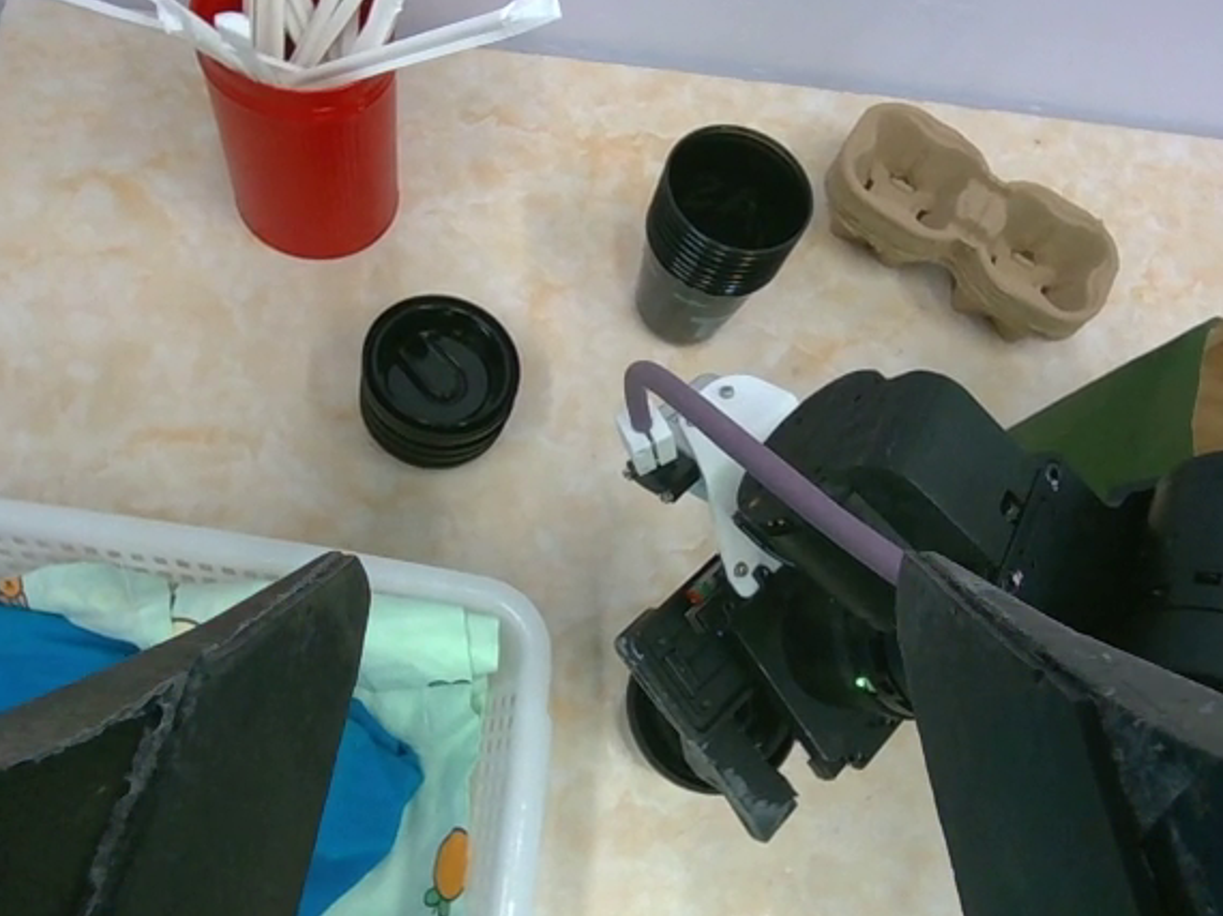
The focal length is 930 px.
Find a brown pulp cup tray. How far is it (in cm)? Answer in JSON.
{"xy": [919, 200], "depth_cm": 69.2}
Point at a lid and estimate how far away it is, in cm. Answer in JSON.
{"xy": [440, 359], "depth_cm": 55.0}
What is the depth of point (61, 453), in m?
0.53
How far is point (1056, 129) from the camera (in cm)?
81.3
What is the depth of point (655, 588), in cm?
57.9
